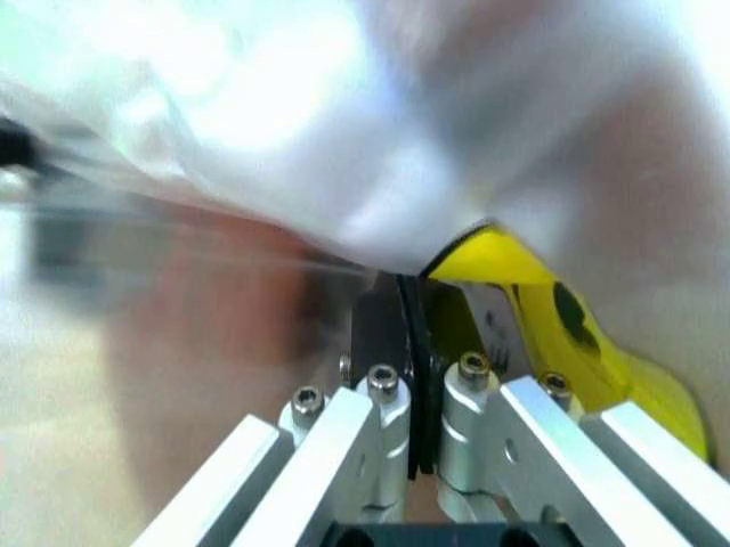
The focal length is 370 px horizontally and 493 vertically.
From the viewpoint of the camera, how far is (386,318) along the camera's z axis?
11.0 centimetres

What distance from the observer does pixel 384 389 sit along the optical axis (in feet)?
0.289

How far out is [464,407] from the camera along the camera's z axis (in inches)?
3.42

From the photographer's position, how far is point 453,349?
3.89 inches

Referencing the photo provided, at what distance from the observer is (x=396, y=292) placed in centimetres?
11.8

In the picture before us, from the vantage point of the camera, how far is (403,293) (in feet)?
0.380

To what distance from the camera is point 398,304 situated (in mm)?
114

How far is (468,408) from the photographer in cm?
8.7
